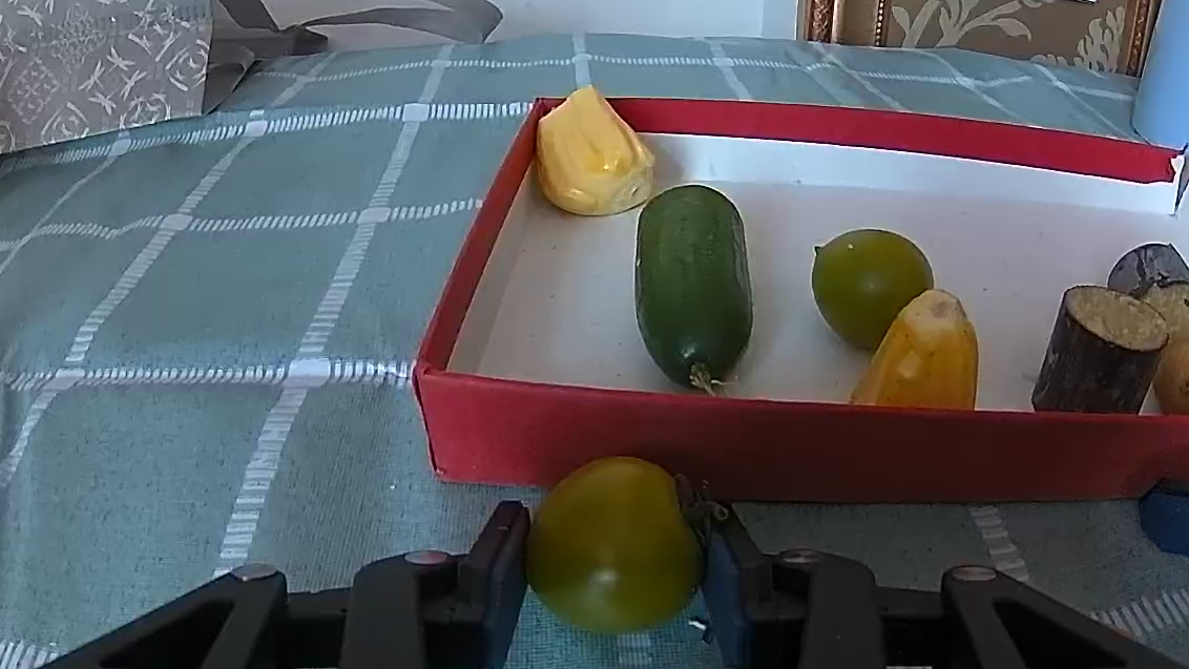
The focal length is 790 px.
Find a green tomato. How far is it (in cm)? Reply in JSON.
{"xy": [618, 543], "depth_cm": 13.2}
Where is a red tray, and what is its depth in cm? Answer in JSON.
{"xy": [833, 448], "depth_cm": 16.7}
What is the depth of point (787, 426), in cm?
16.3
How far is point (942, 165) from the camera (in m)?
0.317
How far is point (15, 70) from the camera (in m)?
0.347
